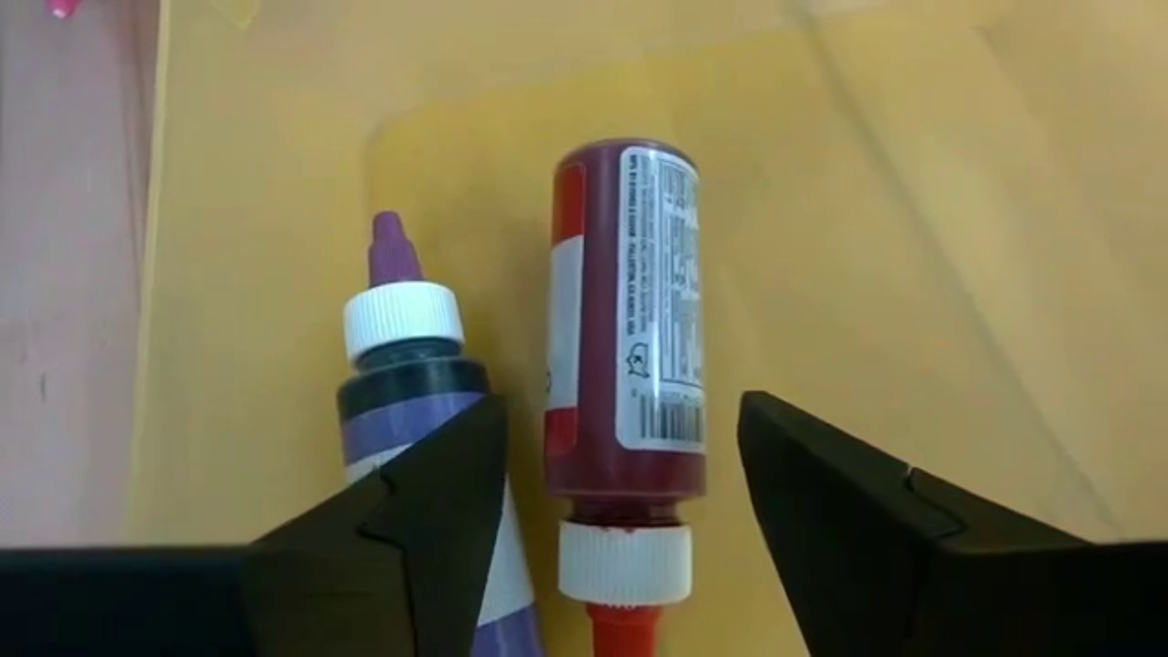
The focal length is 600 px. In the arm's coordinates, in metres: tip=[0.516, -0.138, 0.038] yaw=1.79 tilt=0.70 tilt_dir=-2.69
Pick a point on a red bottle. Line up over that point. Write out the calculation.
Red bottle: pixel (626, 358)
Going straight down, the gripper lands at: (643, 434)
Gap right in the picture ≈ -0.002 m
Gap up in the picture ≈ 0.015 m
Picture right, in the arm's axes = (cos(yaw), sin(yaw)) = (cos(1.79), sin(1.79)) = (-0.217, 0.976)
Picture up, in the arm's axes = (-sin(yaw), cos(yaw)) = (-0.976, -0.217)
Move = gap right × picture right + gap up × picture up = -0.002 × (-0.217, 0.976) + 0.015 × (-0.976, -0.217) = (-0.014, -0.005) m
Goal = tip + move = (0.516, -0.138) + (-0.014, -0.005) = (0.502, -0.143) m
Distance to move = √((-0.014)² + (-0.005)²) = 0.015 m
Lined up to begin with (within 0.02 m)? 0.015 < 0.02, so yes
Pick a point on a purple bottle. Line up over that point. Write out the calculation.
Purple bottle: pixel (413, 373)
Going straight down, the gripper lands at: (643, 434)
Gap right in the picture ≈ -0.050 m
Gap up in the picture ≈ 0.015 m
Picture right, in the arm's axes = (cos(yaw), sin(yaw)) = (cos(1.79), sin(1.79)) = (-0.217, 0.976)
Picture up, in the arm's axes = (-sin(yaw), cos(yaw)) = (-0.976, -0.217)
Move = gap right × picture right + gap up × picture up = -0.050 × (-0.217, 0.976) + 0.015 × (-0.976, -0.217) = (-0.004, -0.052) m
Goal = tip + move = (0.516, -0.138) + (-0.004, -0.052) = (0.512, -0.190) m
Distance to move = √((-0.004)² + (-0.052)²) = 0.052 m
Lined up to begin with (within 0.02 m)? 0.052 ≥ 0.02, so no
